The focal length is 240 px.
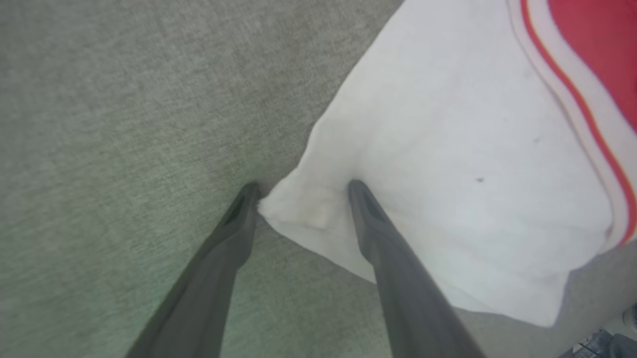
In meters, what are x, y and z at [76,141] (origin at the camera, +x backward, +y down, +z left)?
(-0.080, -0.010, 0.082)

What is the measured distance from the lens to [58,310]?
0.087m

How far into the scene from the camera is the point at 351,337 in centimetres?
10.9

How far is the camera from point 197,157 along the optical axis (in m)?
0.085

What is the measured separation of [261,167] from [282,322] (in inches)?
2.60

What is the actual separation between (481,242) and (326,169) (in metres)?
0.078

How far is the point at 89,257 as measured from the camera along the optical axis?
8.5cm

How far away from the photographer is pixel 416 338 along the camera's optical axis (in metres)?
0.054

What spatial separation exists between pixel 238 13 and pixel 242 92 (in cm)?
2.7

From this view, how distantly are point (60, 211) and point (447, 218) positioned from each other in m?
0.147

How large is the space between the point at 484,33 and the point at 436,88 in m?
0.029

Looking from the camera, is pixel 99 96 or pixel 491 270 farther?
pixel 491 270

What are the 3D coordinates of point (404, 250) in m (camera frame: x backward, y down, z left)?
(-0.070, 0.023, -0.025)

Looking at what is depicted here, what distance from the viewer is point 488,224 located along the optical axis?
4.11 inches

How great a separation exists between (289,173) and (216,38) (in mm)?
53

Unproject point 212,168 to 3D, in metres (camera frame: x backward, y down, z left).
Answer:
(-0.086, -0.001, 0.037)

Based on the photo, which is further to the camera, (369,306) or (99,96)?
(369,306)

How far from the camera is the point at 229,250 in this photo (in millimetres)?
73

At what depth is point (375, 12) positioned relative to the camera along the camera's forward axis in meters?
0.087

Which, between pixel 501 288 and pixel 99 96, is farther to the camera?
pixel 501 288

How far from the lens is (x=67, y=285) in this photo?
8.6 cm
